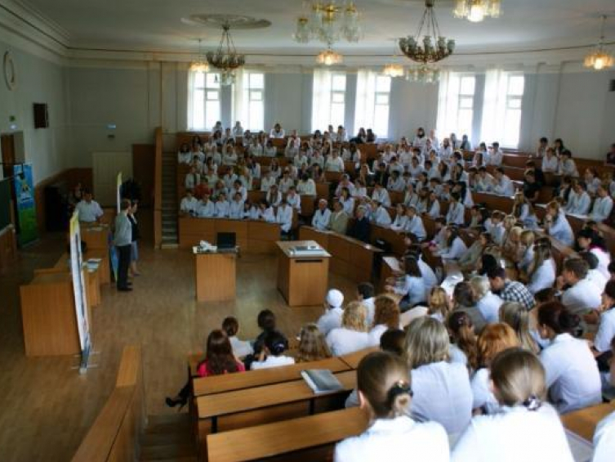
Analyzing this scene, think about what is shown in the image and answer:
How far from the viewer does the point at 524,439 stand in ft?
6.84

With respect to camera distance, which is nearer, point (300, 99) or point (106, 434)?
point (106, 434)

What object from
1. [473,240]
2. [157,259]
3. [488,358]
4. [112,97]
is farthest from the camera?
[112,97]

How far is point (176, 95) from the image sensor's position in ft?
60.3

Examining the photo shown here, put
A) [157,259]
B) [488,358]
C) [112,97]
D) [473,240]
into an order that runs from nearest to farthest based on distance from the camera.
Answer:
[488,358]
[473,240]
[157,259]
[112,97]

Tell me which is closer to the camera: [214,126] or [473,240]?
[473,240]

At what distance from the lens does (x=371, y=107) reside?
60.5 feet

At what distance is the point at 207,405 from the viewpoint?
3376 millimetres

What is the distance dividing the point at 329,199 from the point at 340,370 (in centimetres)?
1004

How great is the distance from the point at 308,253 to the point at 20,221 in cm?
668

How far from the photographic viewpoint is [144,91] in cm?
1815

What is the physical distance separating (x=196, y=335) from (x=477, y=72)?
483 inches

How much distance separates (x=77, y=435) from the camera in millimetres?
5430

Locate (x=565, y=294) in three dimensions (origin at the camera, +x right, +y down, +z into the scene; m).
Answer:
(2.60, 0.64, 5.60)

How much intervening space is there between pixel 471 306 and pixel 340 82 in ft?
47.9

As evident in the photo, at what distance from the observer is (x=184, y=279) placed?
1060cm

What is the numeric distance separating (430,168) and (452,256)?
5.24 meters

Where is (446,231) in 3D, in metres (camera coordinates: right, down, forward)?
(2.36, 0.00, 9.46)

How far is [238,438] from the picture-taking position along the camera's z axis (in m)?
2.92

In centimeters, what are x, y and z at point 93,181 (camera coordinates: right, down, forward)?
(-679, -158, 1783)

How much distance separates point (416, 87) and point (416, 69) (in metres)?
7.66

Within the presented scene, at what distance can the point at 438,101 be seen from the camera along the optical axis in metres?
17.4

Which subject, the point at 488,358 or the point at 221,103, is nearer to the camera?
the point at 488,358
